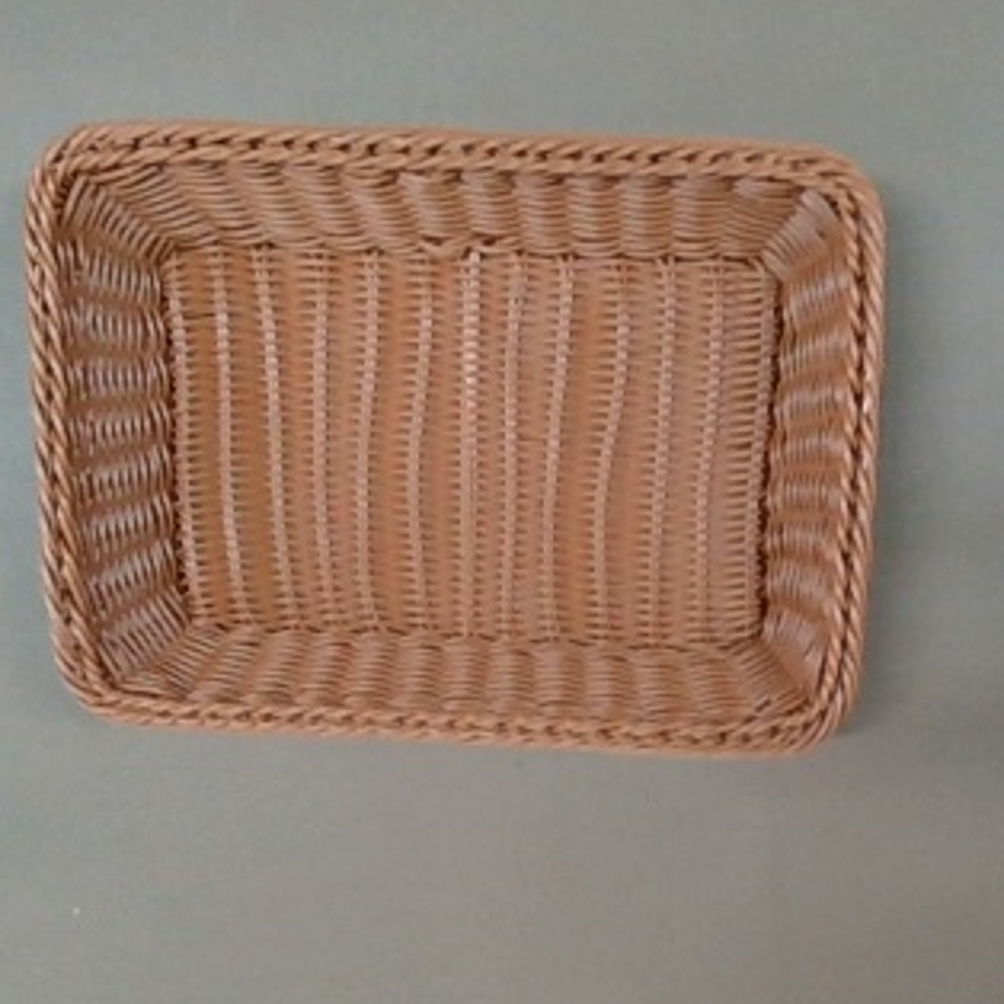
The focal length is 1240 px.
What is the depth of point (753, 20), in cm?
52.9
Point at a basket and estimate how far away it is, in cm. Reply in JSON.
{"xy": [442, 433], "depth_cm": 56.8}
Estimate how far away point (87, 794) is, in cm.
60.9
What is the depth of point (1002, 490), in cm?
56.4
